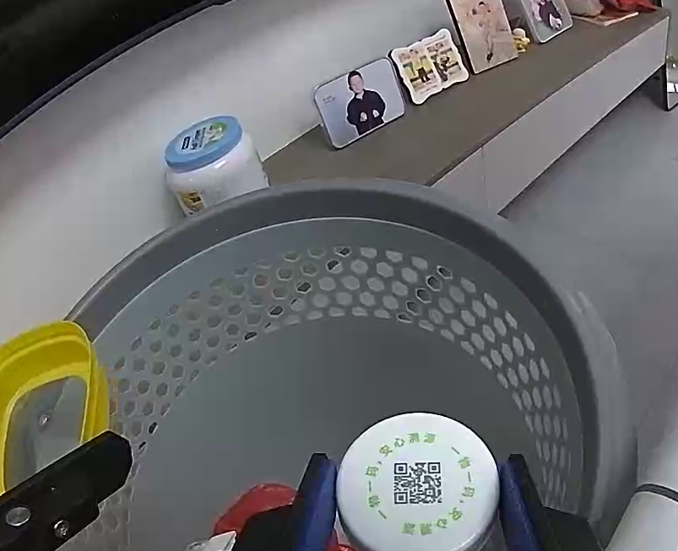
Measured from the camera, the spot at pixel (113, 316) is 25.8 cm away.
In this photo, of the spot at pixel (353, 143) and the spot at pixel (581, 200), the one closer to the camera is the spot at pixel (353, 143).
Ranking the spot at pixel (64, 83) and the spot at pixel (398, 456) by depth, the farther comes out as the spot at pixel (64, 83).
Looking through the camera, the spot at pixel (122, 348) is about 26.4 cm away.
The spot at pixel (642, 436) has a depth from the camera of 13.1 cm.
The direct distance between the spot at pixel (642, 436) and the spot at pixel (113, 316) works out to 24.8 cm.
